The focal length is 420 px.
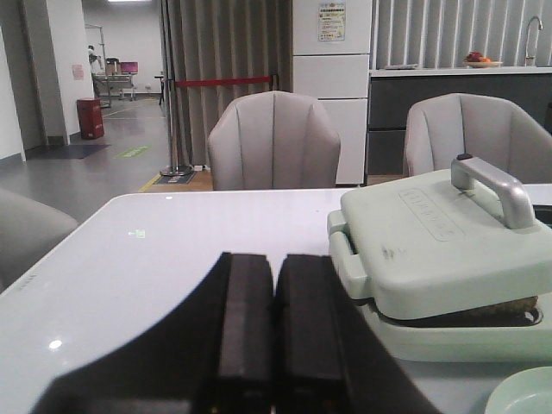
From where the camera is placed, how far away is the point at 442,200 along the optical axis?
476 millimetres

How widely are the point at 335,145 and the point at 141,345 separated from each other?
4.848ft

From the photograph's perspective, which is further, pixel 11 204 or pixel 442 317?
pixel 11 204

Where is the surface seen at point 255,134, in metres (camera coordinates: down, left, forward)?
(-0.206, 0.082, 1.644)

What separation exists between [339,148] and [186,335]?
4.851 feet

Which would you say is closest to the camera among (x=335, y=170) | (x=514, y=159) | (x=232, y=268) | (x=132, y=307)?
(x=232, y=268)

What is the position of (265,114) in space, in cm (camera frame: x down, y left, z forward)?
(-28.8, 4.5, 165.2)

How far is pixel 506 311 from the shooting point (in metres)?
0.377

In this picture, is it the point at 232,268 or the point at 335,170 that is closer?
the point at 232,268

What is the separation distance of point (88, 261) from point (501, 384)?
546 mm

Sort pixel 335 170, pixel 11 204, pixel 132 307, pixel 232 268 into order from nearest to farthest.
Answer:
pixel 232 268, pixel 132 307, pixel 11 204, pixel 335 170

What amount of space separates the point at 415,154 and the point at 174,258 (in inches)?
35.69

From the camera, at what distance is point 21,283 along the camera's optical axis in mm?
572

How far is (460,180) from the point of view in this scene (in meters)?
0.487

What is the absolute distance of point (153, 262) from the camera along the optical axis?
62.1 cm

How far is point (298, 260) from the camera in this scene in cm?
11.0

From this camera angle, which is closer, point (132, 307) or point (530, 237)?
point (530, 237)

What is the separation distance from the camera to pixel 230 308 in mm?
90

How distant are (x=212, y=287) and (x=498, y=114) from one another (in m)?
1.504

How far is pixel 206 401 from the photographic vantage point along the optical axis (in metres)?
0.067

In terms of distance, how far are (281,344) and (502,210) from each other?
39.6 cm

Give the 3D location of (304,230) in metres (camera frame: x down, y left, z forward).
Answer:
(0.074, -0.047, 0.728)

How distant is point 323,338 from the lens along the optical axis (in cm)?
8.0
